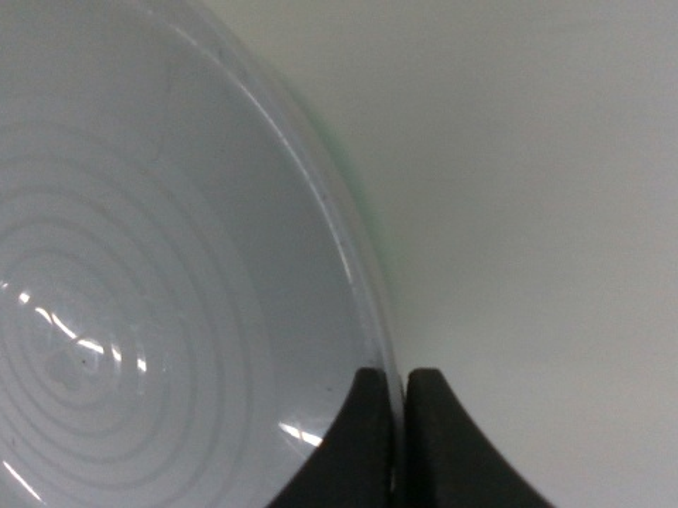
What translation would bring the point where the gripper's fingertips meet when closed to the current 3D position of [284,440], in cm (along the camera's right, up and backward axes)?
(-2.3, -1.2, -3.4)

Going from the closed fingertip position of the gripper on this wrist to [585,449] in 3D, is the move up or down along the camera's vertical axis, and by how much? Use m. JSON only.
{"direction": "down", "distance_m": 0.029}

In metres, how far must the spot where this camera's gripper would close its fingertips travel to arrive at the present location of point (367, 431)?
0.027

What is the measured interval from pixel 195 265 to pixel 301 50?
99 mm

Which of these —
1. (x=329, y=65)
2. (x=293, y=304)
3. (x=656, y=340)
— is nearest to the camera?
(x=293, y=304)

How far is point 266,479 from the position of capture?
154mm

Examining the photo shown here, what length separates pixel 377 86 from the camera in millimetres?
211

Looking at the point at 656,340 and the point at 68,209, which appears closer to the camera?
the point at 68,209

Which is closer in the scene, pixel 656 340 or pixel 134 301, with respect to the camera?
pixel 134 301

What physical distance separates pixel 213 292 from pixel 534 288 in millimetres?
103

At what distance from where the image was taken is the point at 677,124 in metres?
0.187

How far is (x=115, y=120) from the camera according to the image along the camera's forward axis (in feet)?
0.483

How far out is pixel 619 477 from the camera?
0.198 m

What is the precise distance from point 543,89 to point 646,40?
3.2 centimetres

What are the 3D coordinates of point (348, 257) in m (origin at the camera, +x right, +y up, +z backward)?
(0.003, -0.001, -0.205)

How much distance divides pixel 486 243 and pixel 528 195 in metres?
0.020

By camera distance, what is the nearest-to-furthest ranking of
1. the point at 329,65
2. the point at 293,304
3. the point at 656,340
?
1. the point at 293,304
2. the point at 656,340
3. the point at 329,65

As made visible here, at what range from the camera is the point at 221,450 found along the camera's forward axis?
0.158 m

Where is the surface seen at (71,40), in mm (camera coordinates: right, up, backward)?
(-59, 47, -144)

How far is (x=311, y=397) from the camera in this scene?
0.497 ft

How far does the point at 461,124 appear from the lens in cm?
20.4

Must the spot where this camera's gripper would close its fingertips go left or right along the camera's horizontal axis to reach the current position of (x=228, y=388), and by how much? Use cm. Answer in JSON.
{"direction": "left", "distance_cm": 3.7}

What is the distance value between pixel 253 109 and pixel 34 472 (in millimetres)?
125

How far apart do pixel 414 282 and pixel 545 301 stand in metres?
0.042

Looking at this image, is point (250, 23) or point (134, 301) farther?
point (250, 23)

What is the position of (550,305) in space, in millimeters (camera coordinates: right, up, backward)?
(66, -16, -199)

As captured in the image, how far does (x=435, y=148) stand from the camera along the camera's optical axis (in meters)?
0.207
